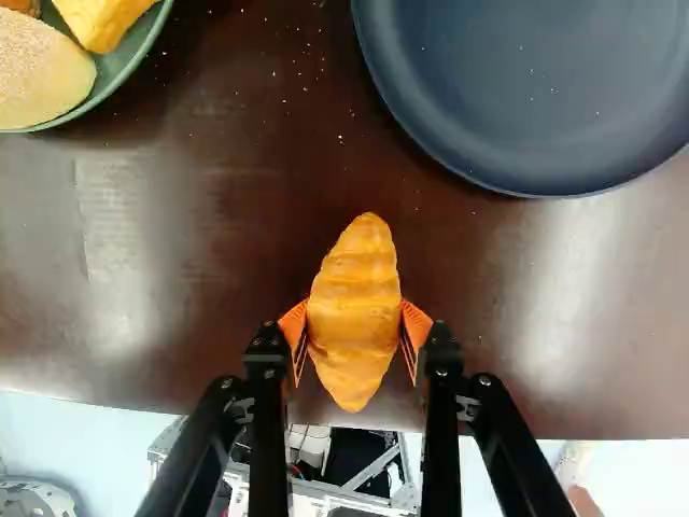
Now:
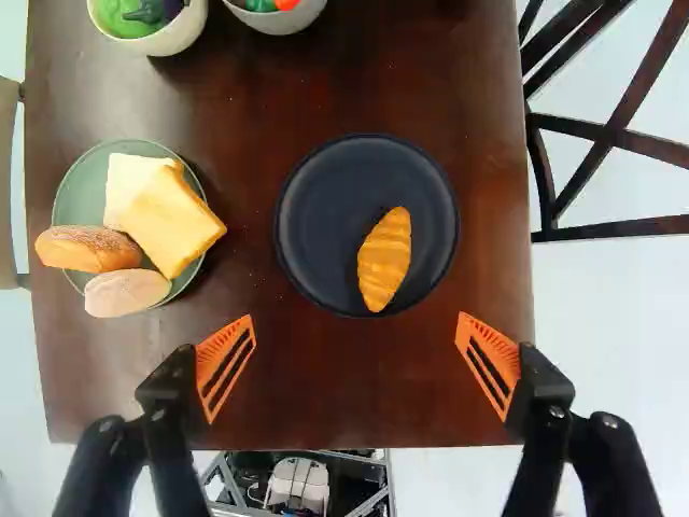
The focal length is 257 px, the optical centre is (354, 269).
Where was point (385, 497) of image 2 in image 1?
[397, 456]
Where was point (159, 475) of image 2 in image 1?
on the gripper
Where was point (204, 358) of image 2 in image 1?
moved
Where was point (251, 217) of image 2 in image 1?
out of view
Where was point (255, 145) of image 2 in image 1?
out of view
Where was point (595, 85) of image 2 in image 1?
out of view
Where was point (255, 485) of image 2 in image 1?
hidden
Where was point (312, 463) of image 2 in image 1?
hidden
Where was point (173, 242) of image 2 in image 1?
out of view
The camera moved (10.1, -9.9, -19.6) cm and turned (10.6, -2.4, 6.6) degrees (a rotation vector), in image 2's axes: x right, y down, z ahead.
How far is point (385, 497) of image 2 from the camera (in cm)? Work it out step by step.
Same point in image 1: (397, 456)
Lens distortion: small
Without the rotation = (397, 456) rotated by (-10.6, 2.4, -6.6) degrees = (445, 535)
Shift in x = 445 - 385 = 60 px
Pixels from centre = 445 - 354 = 91 px
Depth = (focal length * move right - pixels from centre * move ahead) / shift = (257 * 10.1 - 91 * (-19.6)) / 60 = (2595.7 - (-1783.6)) / 60 = 4379.3 / 60 = 73.0 cm
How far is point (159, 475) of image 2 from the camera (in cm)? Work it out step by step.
Same point in image 1: it moves with the camera, so can't triangulate
Estimated depth ~ 8.1 cm
